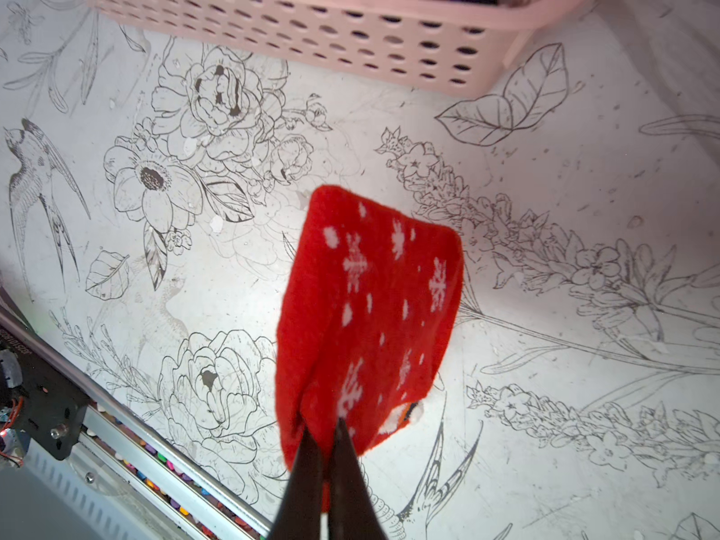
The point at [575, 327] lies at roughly 7.2 inches from the camera.
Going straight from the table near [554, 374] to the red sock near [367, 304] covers 5.9 inches.
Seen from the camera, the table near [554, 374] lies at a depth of 7.3 inches.
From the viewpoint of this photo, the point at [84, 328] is 9.7 inches away.
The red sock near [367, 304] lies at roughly 3.5 inches from the camera.
